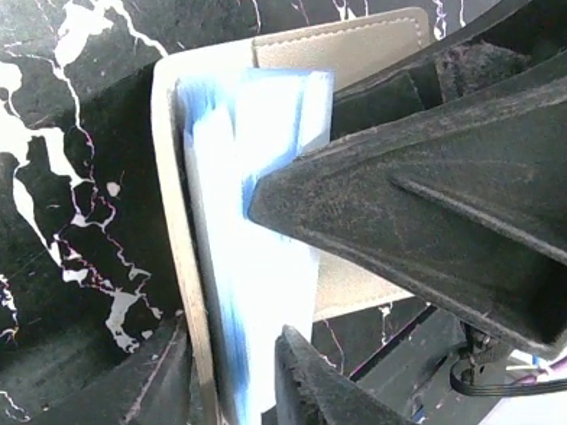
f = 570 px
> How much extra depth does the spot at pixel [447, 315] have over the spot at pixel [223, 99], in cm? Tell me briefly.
About 21.4 centimeters.
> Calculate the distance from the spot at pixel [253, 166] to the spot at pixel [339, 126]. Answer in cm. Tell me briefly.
Close to 5.2 centimeters.
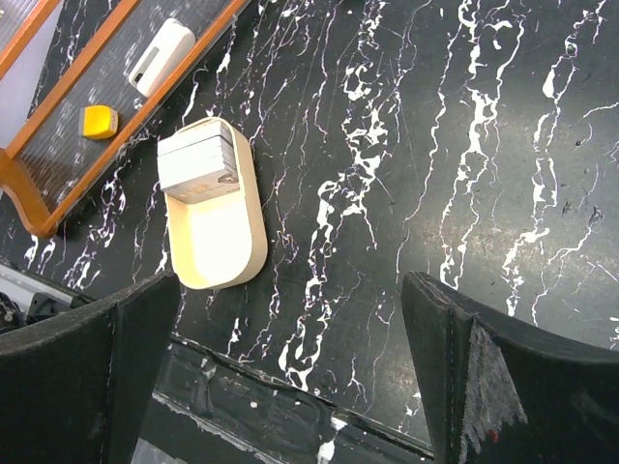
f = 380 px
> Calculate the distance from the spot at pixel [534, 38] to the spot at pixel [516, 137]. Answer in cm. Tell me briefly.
Close to 9.7 centimeters.
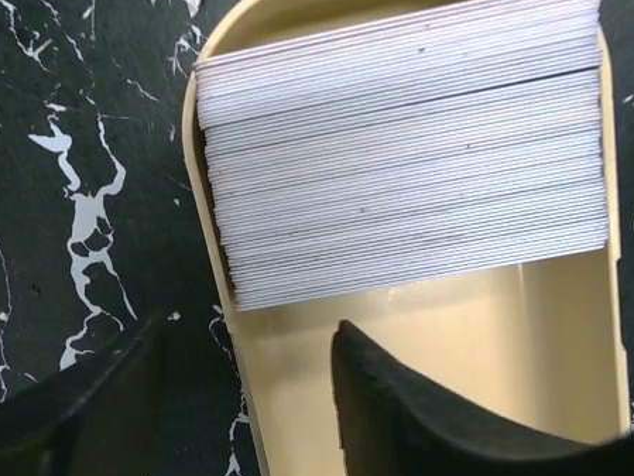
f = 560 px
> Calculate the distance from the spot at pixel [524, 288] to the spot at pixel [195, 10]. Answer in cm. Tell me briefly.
Close to 13.4 centimeters.
